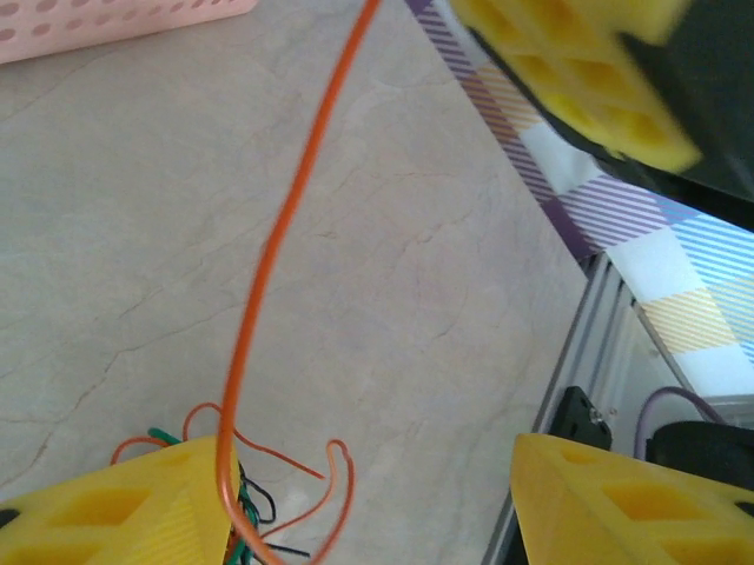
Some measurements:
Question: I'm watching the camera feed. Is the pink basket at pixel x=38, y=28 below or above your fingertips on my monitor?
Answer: Above.

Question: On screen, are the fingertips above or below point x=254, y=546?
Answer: Above.

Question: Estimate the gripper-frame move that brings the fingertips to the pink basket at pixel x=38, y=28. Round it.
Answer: Left 14 cm / up 8 cm / forward 16 cm.

